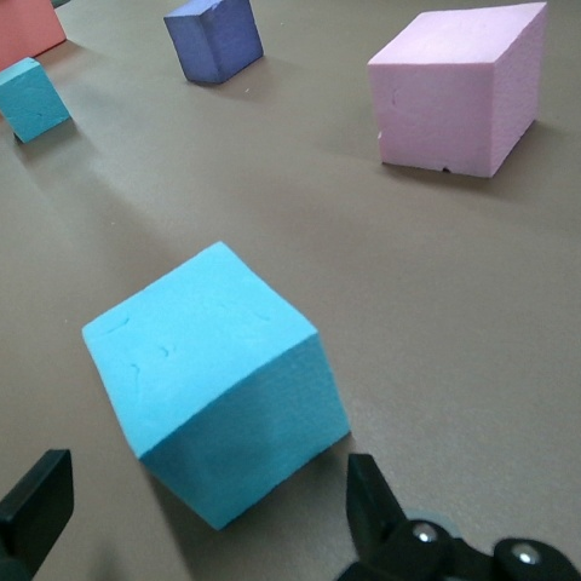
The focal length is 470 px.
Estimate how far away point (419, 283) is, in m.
0.21
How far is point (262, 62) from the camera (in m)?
0.46
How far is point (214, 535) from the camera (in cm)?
16.5
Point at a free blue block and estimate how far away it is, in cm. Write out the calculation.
Position in the image: (22, 91)
Edges: (7, 68), (43, 131)
Size in pixels = sqrt((43 - 7)^2 + (131 - 68)^2) = 73 px
Physical size ≈ 7.7 cm
Depth = focal length * physical size / size in pixels = 470 * 7.7 / 73 = 49.6 cm
